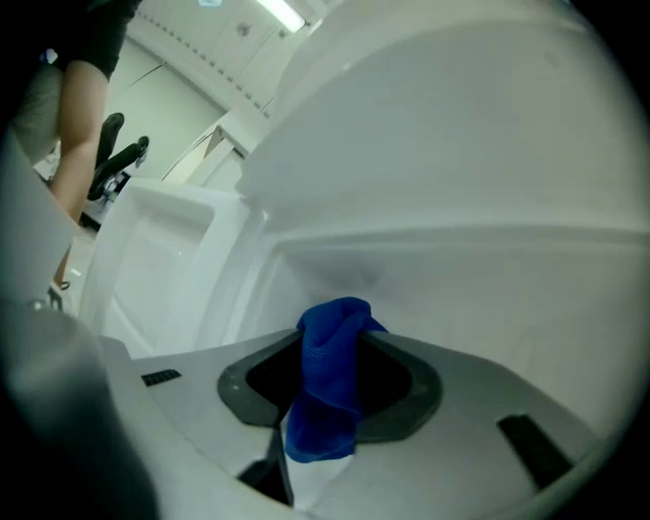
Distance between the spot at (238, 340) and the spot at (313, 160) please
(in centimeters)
11.6 centimeters

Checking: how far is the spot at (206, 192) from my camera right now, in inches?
4.6 inches

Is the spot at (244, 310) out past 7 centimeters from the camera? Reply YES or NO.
YES

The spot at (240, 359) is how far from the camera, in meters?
0.058 meters

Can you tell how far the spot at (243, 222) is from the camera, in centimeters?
11.1 centimeters

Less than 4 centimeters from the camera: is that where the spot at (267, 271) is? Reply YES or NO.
NO

